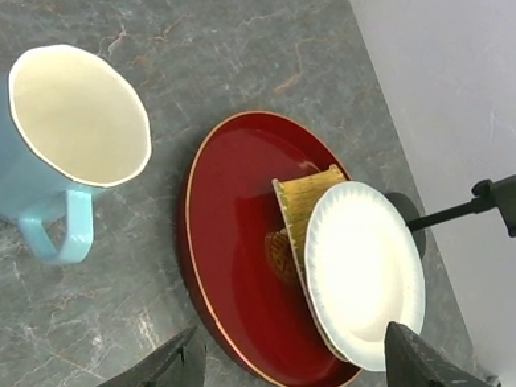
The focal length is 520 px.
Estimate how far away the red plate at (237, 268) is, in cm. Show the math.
True size ≈ 27.9 cm
Edge pixels: (256, 113), (274, 383)
Size in the image = sqrt((274 - 256)^2 + (383 - 113)^2) = 271 px
Depth = focal length * true size / size in the image = 520 * 27.9 / 271 = 53.5 cm
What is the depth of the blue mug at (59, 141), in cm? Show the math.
True size ≈ 11.5 cm
Edge pixels: (8, 221), (109, 66)
Size in the image = sqrt((109 - 8)^2 + (221 - 66)^2) = 185 px
Depth = focal length * true size / size in the image = 520 * 11.5 / 185 = 32.3 cm
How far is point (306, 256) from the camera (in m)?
0.493
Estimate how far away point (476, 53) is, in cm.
78.9
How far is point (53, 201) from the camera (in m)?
0.291
